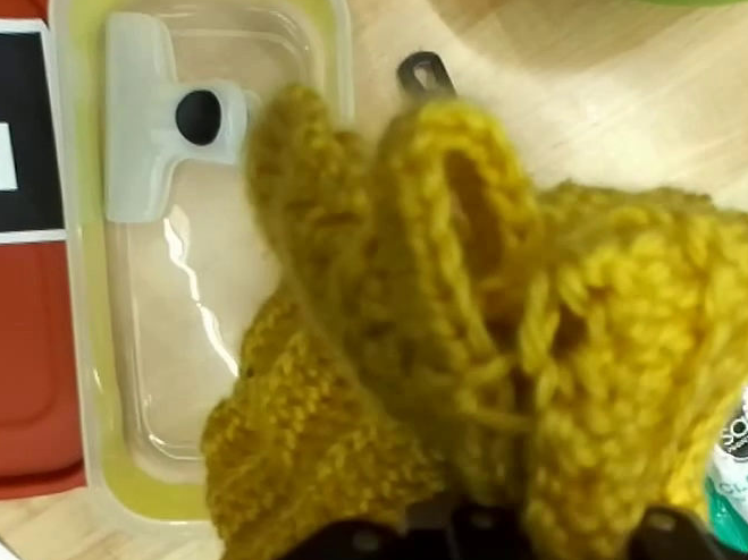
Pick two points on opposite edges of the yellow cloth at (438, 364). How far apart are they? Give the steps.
True span ≈ 9.8 cm
Opposite edges: (250, 331), (727, 416)
Apparent span = √((727 − 250)² + (416 − 331)²) = 485 px
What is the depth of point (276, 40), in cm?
37.1
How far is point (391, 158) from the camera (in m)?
0.14
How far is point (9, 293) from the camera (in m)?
0.38
